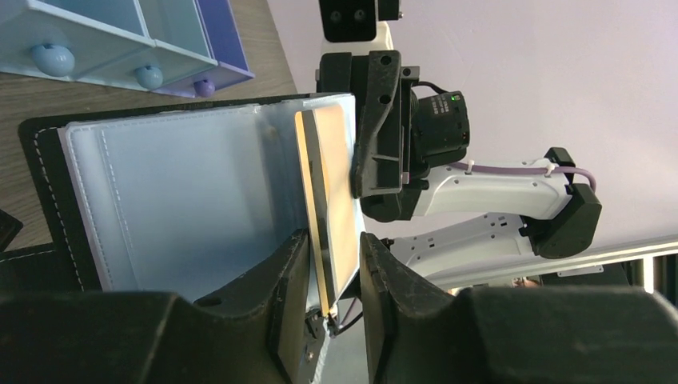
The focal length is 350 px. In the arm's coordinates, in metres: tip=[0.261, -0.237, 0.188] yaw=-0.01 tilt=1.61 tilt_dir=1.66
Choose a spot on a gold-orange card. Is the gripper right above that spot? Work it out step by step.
Gold-orange card: pixel (339, 184)
Going straight down, the gripper lands at: (44, 309)
Gap right in the image ≈ -0.005 m (measured parallel to the ground, though from here the point appears right of the landing spot)
Gap up in the image ≈ 0.026 m
Image right, in the arm's axes = (cos(yaw), sin(yaw)) = (cos(-0.01), sin(-0.01)) = (1.000, -0.010)
Image up, in the arm's axes = (-sin(yaw), cos(yaw)) = (0.010, 1.000)
Move = gap right × image right + gap up × image up = -0.005 × (1.000, -0.010) + 0.026 × (0.010, 1.000) = (-0.005, 0.026) m
Target = tip + move = (0.261, -0.237) + (-0.005, 0.026) = (0.256, -0.211) m
Length of the move = √((-0.005)² + 0.026²) = 0.026 m
Lined up (within 0.02 m)? 0.026 ≥ 0.02, so no
